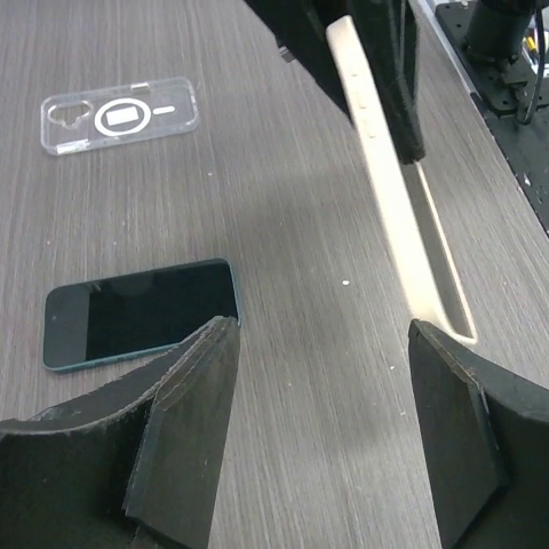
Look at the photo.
[request] At what distance from the camera does the phone near <105, 320> appear?
A. 29.3 in B. 63.1 in C. 6.3 in D. 13.6 in
[reply] D.
[request] What would a ruler say the phone near <105, 320> is, lengthwise?
A. 5.7 in B. 21.2 in C. 11.0 in D. 3.0 in
[reply] A.
